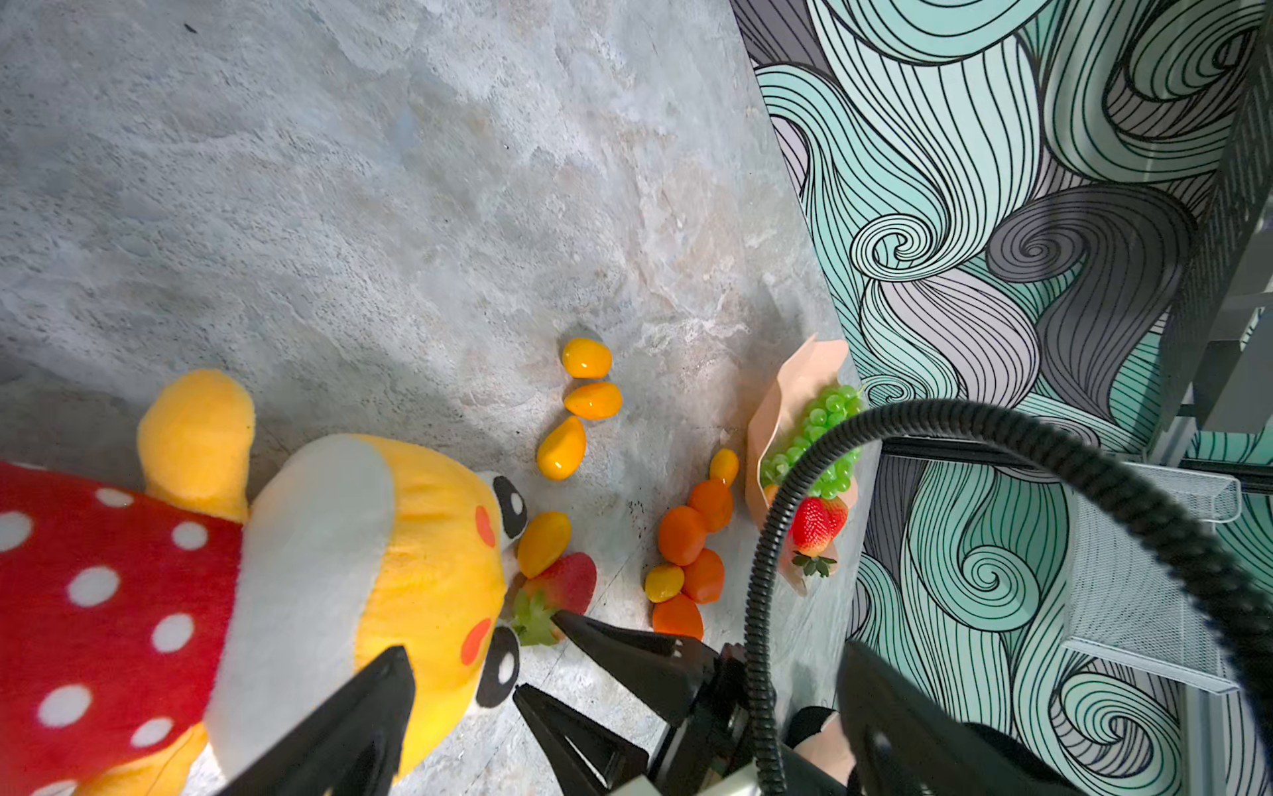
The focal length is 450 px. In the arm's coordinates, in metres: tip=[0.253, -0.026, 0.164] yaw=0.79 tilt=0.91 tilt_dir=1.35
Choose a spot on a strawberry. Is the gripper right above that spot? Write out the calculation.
Strawberry: at (819, 515)
Going straight down, the gripper lands at: (445, 569)
Offset right in the image ~ 0.389 m
Offset up in the image ~ -0.061 m, after correcting for the viewing angle (in raw pixels, the point is above the landing spot)
Image right, in the arm's axes = (cos(yaw), sin(yaw)) = (cos(0.79), sin(0.79)) = (0.704, 0.710)
Image up, in the arm's axes = (-sin(yaw), cos(yaw)) = (-0.710, 0.704)
Move = offset right * image right + offset up * image up = 0.389 * (0.704, 0.710) + (-0.061) * (-0.710, 0.704) = (0.317, 0.233) m
Goal = tip + move = (0.253, -0.026) + (0.317, 0.233) = (0.570, 0.207) m
Length of the move = sqrt(0.317**2 + 0.233**2) = 0.393 m
Lined up (within 0.02 m)? 0.393 >= 0.02, so no
